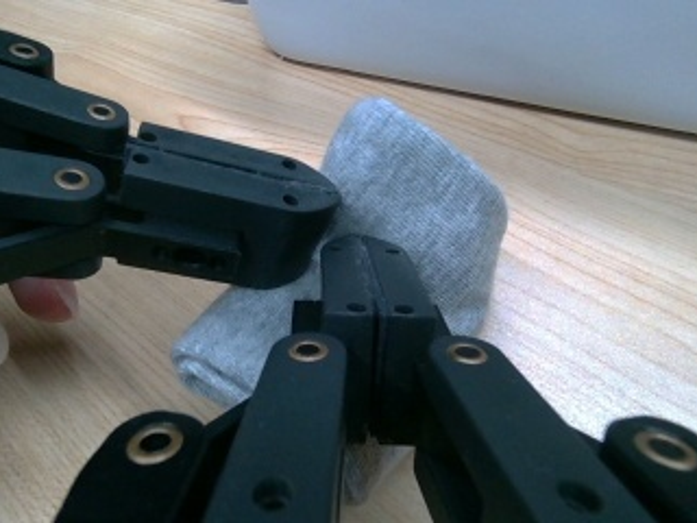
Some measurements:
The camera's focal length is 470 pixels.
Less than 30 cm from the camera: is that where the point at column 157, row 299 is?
Yes.
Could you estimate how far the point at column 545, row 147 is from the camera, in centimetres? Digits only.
15.9
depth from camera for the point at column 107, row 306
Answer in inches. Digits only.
5.6
